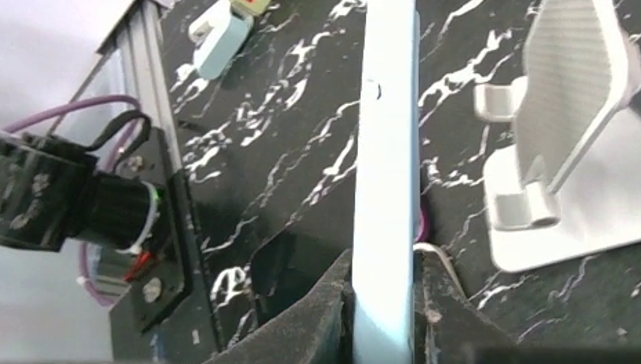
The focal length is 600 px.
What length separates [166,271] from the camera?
1.694 ft

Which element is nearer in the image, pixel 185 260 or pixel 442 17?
pixel 442 17

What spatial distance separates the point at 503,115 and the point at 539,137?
42 millimetres

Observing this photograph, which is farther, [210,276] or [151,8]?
[151,8]

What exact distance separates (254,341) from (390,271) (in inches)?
1.42

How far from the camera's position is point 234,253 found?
461mm

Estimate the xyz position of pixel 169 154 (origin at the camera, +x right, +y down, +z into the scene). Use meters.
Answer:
(-0.138, -0.026, 0.591)

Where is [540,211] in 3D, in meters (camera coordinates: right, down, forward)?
(0.082, 0.011, 0.214)

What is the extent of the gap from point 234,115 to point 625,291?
362mm

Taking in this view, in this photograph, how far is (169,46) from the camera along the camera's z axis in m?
0.665

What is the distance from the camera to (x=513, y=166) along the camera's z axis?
0.294 m

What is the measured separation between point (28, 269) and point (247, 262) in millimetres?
421

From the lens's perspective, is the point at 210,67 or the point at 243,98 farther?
the point at 210,67

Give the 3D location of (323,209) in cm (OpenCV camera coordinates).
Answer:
(0.3, 1.8, 39.5)

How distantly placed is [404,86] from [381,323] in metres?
0.054

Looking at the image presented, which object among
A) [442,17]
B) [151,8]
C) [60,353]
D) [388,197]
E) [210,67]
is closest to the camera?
[388,197]

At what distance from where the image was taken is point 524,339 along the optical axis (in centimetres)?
27.0

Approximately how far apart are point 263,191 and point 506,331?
232mm

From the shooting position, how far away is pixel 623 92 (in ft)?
0.486

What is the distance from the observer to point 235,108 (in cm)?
52.8

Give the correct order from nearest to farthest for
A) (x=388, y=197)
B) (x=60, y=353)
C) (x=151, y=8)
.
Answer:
1. (x=388, y=197)
2. (x=60, y=353)
3. (x=151, y=8)

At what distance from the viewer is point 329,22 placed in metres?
0.467

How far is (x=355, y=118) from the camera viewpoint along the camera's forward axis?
16.13 inches
